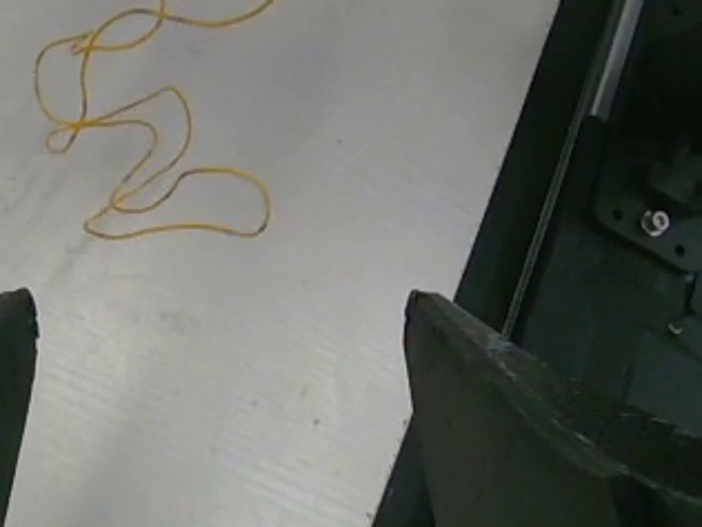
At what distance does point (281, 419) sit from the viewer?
391 mm

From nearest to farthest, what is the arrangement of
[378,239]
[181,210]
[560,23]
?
[181,210] < [378,239] < [560,23]

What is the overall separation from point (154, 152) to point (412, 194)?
0.429 feet

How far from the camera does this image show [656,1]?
0.523 metres

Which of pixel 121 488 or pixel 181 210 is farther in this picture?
pixel 181 210

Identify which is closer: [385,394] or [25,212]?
[25,212]

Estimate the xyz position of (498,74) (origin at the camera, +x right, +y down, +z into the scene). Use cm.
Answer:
(7.8, -10.2, 48.0)

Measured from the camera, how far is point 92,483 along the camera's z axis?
35.2 cm

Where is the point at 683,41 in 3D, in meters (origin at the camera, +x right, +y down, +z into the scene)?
(0.171, -0.116, 0.473)

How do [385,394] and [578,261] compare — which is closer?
[385,394]

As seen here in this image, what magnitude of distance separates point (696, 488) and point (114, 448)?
0.316 metres

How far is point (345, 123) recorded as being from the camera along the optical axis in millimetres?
436

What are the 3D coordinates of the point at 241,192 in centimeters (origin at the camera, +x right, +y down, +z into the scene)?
(-5.2, -3.3, 40.6)

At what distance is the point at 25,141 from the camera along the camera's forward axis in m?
0.370

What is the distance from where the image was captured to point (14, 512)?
1.109 ft

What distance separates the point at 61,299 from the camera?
0.362 metres

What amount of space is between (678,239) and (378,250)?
170mm

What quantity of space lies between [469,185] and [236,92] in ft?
0.424

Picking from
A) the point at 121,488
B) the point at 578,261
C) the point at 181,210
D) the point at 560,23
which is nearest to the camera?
the point at 121,488

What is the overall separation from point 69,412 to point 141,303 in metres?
0.055

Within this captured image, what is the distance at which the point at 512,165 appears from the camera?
472 millimetres

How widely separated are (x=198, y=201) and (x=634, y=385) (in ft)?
0.778

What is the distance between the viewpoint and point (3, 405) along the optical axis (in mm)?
123
